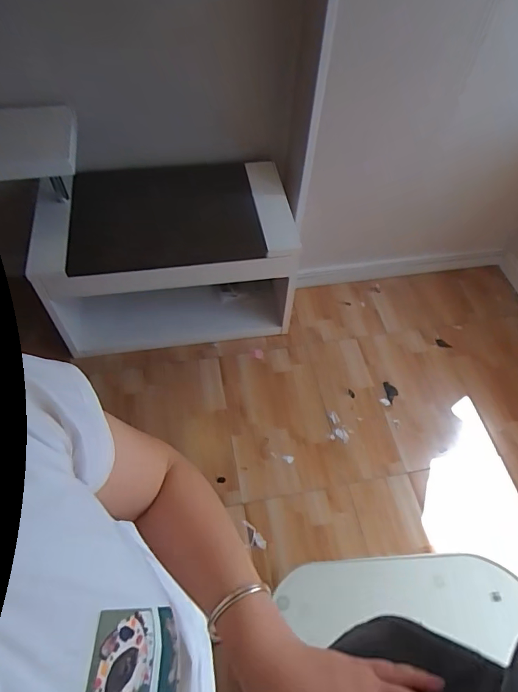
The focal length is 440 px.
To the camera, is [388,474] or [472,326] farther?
[472,326]

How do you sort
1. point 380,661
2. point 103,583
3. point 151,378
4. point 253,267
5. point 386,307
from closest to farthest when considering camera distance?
point 103,583 → point 380,661 → point 253,267 → point 151,378 → point 386,307

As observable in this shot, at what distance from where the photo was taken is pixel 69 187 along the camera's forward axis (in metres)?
1.49

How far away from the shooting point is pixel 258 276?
143.7 cm

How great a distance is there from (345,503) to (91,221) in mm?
1278

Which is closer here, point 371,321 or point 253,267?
point 253,267

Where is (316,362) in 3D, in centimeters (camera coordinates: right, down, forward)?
(22.0, 6.2, 167.4)

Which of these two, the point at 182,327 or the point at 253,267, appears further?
the point at 182,327

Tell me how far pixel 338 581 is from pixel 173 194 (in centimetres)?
125.6

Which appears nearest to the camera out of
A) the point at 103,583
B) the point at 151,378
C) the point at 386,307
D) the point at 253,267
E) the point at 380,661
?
the point at 103,583

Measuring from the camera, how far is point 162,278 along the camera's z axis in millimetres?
1385

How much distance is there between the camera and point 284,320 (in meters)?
1.70

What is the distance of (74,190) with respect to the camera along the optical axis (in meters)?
1.51

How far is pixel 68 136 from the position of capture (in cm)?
127.1

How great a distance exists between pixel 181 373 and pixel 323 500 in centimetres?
68.4

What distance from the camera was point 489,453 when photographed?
155.2 centimetres

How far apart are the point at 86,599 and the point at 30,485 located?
75 millimetres

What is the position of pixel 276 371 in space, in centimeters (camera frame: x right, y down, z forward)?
(6.5, 9.5, 165.1)

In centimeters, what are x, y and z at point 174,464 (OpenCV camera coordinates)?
(-8.4, 11.8, 43.5)

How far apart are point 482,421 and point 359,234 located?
2.904 ft

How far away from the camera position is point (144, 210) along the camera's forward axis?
59.29 inches

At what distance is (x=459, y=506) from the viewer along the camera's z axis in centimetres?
143.0

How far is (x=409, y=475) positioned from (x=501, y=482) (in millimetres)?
317
